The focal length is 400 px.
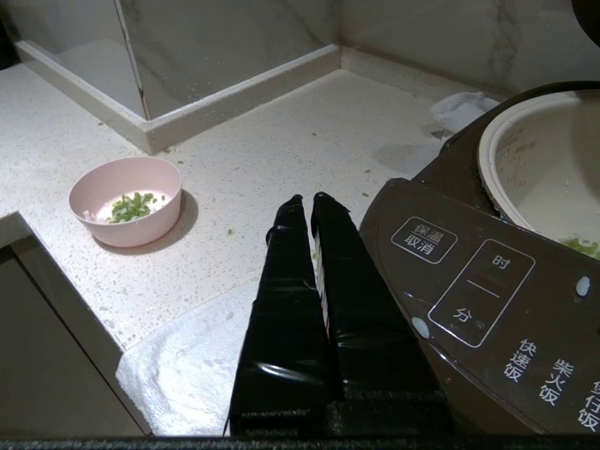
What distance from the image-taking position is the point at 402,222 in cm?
17.5

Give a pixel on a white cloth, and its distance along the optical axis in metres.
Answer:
[182,369], 0.322 metres

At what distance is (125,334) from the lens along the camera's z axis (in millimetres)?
350

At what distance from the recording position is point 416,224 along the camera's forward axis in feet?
0.571

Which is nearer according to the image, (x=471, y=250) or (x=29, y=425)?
(x=471, y=250)

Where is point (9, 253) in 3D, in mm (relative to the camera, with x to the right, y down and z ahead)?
(-376, 37, 495)

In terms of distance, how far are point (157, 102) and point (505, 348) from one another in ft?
1.700

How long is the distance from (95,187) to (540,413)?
46.8cm

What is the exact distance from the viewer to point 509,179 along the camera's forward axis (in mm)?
317

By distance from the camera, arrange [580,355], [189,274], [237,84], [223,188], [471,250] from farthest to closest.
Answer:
[237,84]
[223,188]
[189,274]
[471,250]
[580,355]

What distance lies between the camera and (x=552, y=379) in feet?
0.412

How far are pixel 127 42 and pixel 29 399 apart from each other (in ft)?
1.948

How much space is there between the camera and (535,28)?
0.535m

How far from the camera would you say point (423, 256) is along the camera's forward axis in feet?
0.533

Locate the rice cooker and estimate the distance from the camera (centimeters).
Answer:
(506, 312), 14.2 centimeters

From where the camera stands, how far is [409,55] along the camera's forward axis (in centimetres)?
67.6

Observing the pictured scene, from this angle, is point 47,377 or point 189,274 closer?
point 189,274

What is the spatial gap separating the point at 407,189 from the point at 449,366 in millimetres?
84

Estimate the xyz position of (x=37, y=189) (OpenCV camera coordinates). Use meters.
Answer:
(-0.338, -0.045, 0.495)
